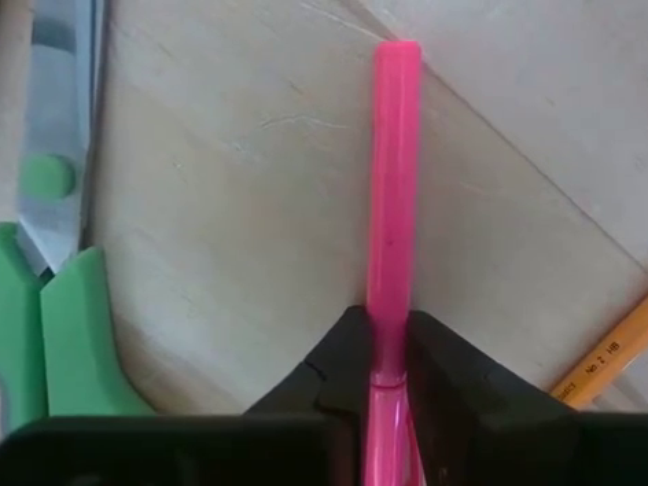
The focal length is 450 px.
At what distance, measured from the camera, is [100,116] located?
9.4 centimetres

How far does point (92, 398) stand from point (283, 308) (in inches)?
2.04

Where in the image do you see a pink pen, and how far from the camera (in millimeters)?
(396,176), 90 millimeters

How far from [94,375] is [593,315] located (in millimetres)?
117

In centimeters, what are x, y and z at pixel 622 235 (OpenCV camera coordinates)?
(6.4, -0.2, 9.3)

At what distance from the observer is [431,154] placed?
91 millimetres

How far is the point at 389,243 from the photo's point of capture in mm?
93

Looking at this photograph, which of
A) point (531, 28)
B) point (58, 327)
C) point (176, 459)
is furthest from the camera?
point (58, 327)

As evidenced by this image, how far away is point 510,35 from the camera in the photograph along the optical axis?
0.276 feet

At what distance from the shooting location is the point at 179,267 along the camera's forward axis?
0.10 meters

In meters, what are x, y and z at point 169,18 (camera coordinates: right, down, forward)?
(-0.030, -0.044, 0.087)

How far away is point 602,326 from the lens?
0.326 feet

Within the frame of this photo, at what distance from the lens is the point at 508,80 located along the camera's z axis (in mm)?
86

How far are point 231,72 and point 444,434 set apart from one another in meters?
0.08

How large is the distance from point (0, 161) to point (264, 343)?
0.228 ft

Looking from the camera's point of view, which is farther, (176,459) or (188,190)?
(188,190)

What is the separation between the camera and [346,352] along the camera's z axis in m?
0.08

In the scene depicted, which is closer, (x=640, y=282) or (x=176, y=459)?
(x=176, y=459)
